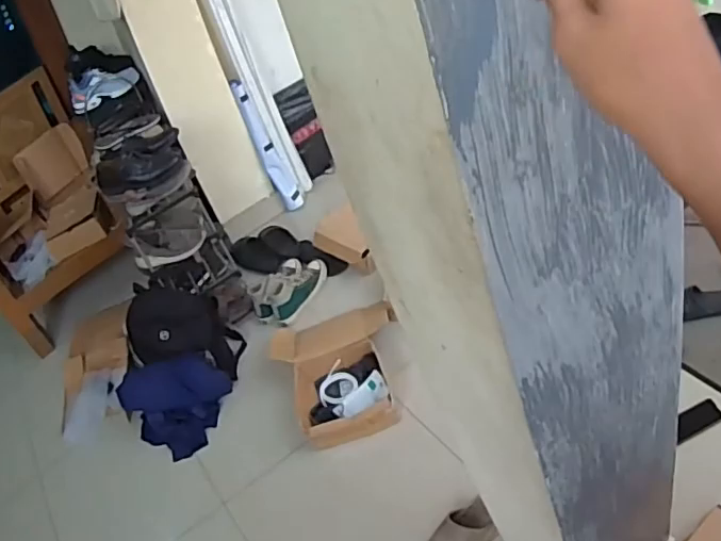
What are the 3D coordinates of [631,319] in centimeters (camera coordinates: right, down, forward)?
(29.0, 5.6, 66.3)

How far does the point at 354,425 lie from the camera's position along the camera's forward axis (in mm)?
1777

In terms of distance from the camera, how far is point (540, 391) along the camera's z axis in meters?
0.62

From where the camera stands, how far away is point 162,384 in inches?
77.89

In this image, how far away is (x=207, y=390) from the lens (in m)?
1.93

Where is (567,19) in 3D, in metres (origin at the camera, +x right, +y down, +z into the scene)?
(0.087, -0.111, 0.262)

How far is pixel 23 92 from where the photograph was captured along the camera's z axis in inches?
91.59

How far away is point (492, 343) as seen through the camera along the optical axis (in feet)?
1.92

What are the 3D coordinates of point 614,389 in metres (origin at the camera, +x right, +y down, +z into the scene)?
(0.288, 0.142, 0.710)

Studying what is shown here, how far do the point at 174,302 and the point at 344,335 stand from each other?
0.53 meters

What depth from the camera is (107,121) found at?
7.745ft

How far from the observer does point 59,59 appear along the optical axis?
2.33m

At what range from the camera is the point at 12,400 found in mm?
2185
